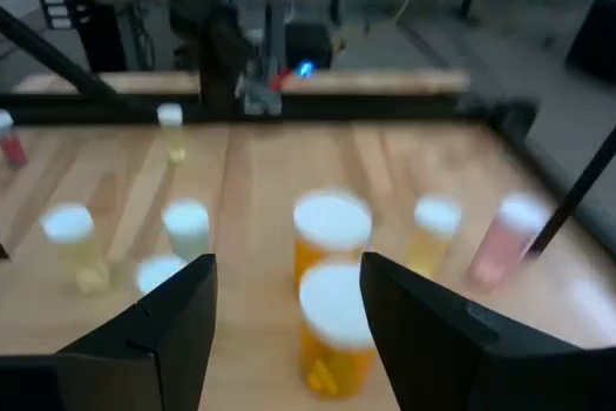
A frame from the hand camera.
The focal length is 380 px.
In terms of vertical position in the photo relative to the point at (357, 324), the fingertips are further up.
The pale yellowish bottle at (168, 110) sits 0.362 m from the gripper's fingertips.
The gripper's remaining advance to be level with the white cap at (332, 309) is 0.047 m.
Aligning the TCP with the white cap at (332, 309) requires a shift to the right.
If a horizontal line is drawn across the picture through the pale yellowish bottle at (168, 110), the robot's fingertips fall below it.
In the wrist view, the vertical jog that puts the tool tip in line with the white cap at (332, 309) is 0.046 m down.
